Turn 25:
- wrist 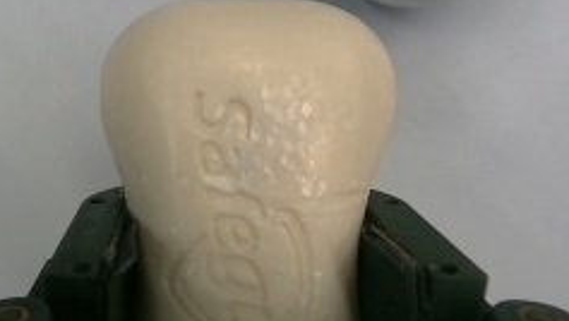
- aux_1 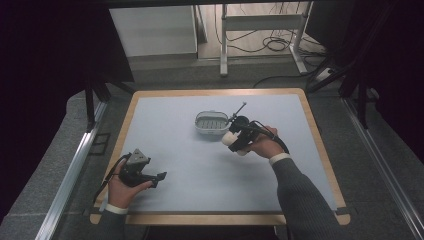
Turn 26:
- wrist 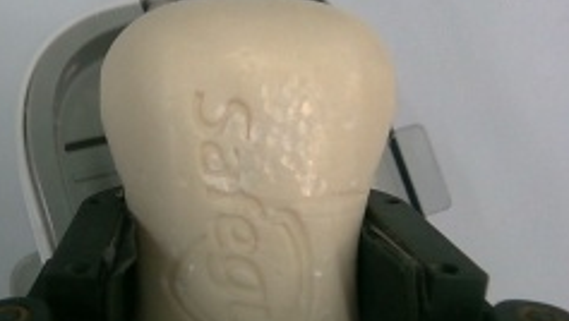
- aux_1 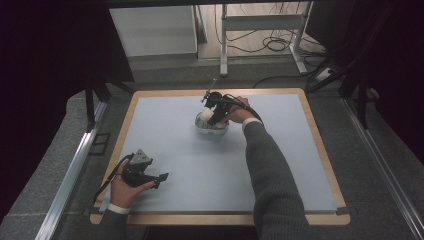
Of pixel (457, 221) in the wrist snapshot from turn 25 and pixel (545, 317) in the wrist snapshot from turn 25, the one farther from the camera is pixel (457, 221) in the wrist snapshot from turn 25.
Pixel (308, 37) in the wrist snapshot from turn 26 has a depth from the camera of 73 millimeters.
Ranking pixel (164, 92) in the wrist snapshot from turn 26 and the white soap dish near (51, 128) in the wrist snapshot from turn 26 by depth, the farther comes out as the white soap dish near (51, 128) in the wrist snapshot from turn 26.
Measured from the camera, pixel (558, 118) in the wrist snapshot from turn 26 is 205 millimeters away.
